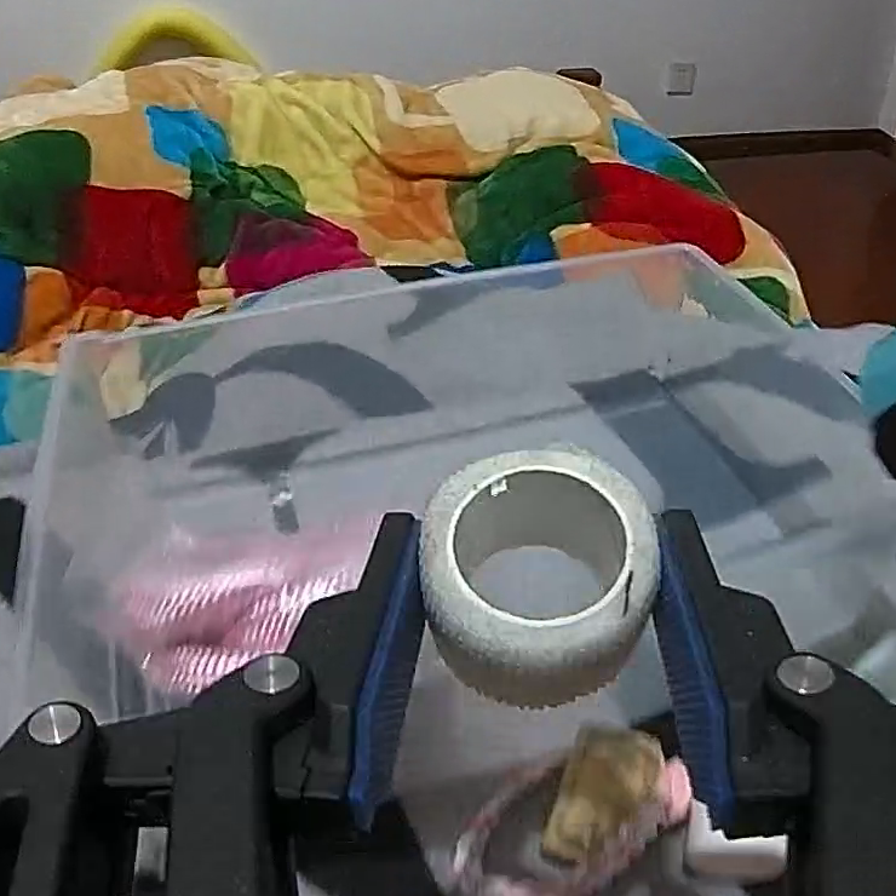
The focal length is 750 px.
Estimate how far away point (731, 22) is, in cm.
191.4
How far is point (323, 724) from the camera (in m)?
0.07
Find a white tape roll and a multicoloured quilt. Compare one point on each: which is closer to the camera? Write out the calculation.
White tape roll: at (564, 501), depth ≈ 12.1 cm
Multicoloured quilt: at (174, 189), depth ≈ 63.6 cm
Comparison: 12.1 < 63.6
Closer to the camera: white tape roll
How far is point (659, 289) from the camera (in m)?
0.32
